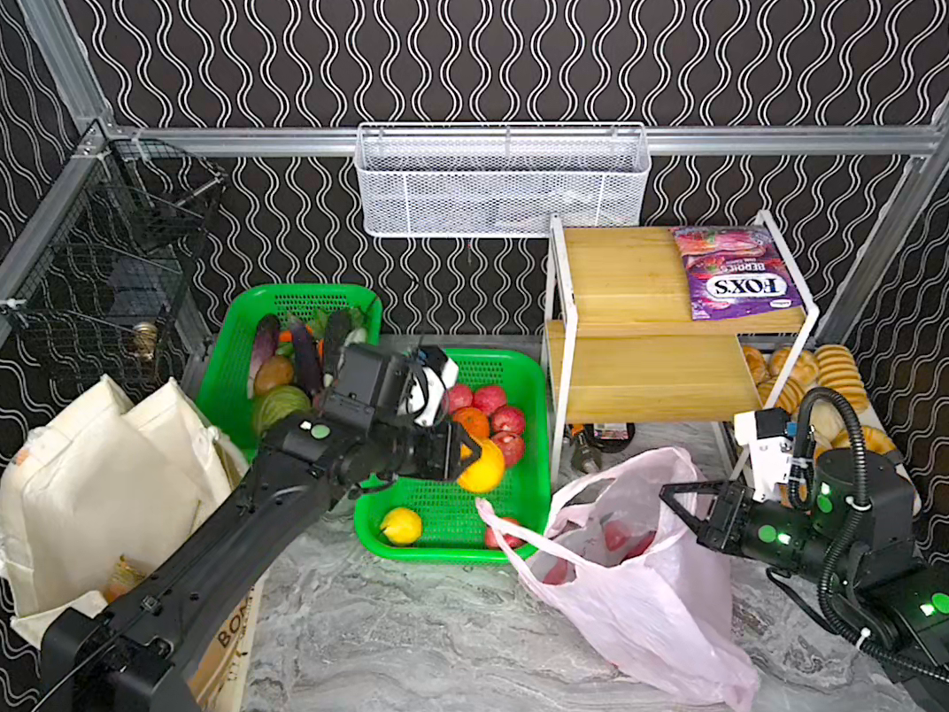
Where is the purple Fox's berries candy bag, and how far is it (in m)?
(732, 272), 0.798 m
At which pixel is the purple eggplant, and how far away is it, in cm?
(266, 341), 117.5 cm
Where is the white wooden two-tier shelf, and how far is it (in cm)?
(644, 328), 79.0 cm
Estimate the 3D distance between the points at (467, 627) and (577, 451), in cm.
33.4
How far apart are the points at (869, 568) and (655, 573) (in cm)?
21.3
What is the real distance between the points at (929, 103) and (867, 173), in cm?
11.3
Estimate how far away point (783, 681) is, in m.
0.851
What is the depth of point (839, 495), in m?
0.521
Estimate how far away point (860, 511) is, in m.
0.499
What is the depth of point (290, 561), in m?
0.952
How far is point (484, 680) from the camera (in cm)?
85.1
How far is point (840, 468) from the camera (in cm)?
53.0
